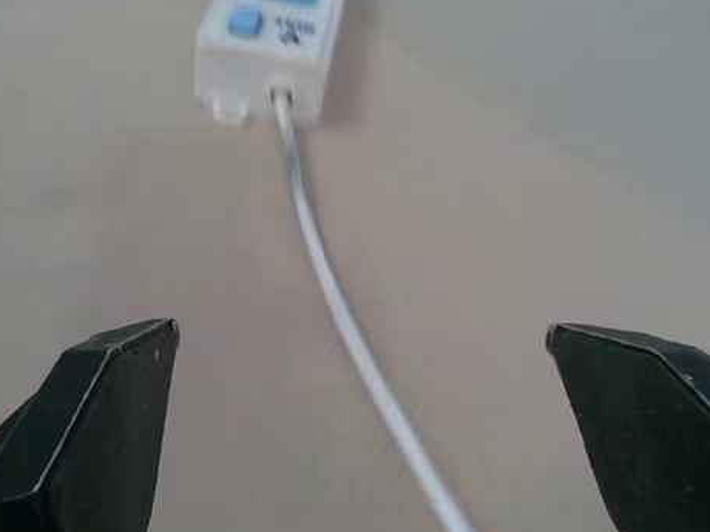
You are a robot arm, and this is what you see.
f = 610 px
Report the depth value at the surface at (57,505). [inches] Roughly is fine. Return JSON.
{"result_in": 2}
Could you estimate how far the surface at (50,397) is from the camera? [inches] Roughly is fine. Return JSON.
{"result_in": 3}
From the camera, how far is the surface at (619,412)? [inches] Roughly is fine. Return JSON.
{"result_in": 3}
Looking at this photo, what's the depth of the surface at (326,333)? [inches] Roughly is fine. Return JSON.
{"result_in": 9}
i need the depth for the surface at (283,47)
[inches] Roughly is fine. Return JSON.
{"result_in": 10}
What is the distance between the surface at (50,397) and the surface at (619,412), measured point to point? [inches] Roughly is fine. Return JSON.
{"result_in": 3}
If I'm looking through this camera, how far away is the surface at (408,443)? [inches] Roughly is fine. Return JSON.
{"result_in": 8}
